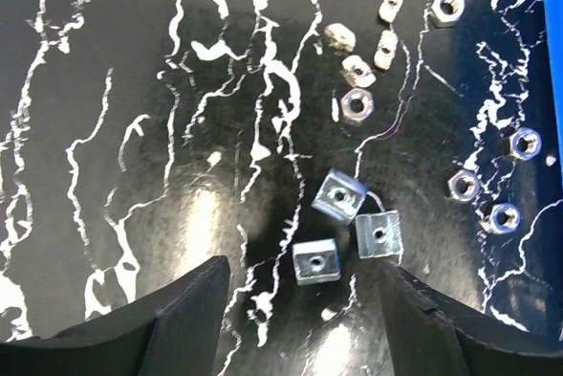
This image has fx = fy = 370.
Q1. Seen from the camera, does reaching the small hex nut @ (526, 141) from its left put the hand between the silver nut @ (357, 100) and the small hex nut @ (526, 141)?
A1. yes

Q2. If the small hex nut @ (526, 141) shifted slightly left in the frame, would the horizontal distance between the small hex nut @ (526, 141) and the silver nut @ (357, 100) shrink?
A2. yes

